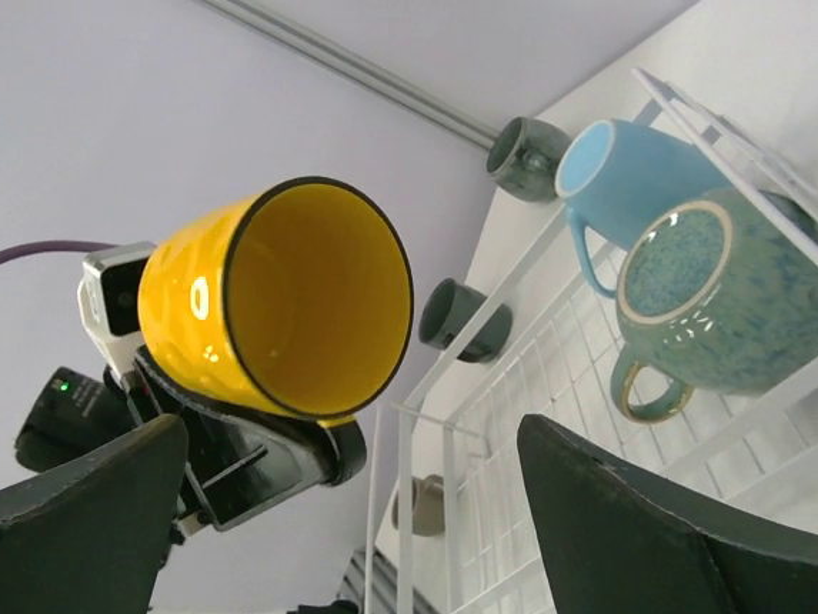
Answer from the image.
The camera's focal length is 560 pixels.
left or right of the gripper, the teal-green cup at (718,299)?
Hmm, right.
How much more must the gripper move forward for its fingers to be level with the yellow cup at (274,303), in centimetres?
Still 10.2 cm.
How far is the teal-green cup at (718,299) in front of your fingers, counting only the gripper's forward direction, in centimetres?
Around 10.4 cm forward.
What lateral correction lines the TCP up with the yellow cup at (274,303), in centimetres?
3.8 cm to the left.
